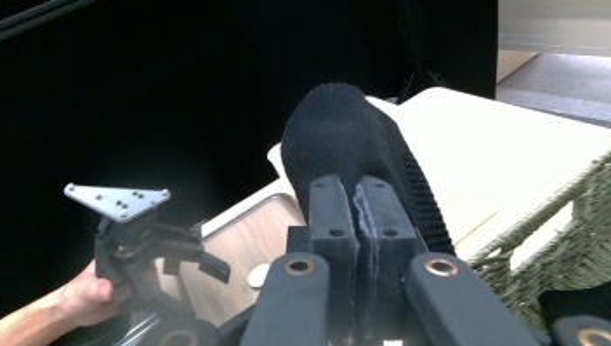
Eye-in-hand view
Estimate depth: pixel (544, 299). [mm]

324 mm

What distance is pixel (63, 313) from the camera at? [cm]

41.3 cm

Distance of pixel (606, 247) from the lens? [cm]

34.6 cm

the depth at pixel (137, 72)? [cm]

118.0 cm

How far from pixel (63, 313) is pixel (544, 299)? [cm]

48.7 cm

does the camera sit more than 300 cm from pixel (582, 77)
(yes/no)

no

